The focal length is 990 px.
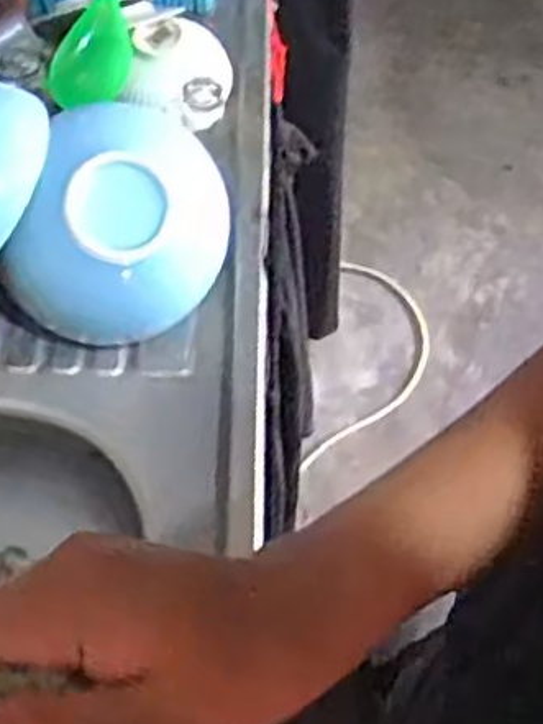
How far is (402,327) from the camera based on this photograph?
5.598 ft

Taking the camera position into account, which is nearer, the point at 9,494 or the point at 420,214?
the point at 9,494

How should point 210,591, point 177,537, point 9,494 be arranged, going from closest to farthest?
point 210,591, point 177,537, point 9,494

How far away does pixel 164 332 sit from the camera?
28.49 inches

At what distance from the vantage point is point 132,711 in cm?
30.1

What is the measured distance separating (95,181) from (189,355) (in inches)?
5.87

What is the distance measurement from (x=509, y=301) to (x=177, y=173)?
1135 millimetres

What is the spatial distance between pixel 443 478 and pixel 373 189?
1.461 metres

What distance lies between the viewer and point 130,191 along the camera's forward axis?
0.657 metres

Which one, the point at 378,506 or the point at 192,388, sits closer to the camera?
the point at 378,506

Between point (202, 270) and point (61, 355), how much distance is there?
0.391 feet

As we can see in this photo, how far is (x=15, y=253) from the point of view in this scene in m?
0.721

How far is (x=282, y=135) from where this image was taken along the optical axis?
899mm

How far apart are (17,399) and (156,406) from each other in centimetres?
9.9

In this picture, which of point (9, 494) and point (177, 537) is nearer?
point (177, 537)

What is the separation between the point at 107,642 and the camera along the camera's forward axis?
12.05 inches

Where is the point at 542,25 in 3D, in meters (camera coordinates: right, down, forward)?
(0.595, -0.735, 2.093)

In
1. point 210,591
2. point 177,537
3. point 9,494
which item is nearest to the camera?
point 210,591

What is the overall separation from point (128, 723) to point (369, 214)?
1.539m

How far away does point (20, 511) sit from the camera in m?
0.762

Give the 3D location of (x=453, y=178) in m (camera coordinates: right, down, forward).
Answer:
(0.346, -0.349, 1.849)

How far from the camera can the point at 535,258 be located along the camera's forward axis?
1.785 meters

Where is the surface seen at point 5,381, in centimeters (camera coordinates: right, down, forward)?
(-19.0, 1.3, 71.3)
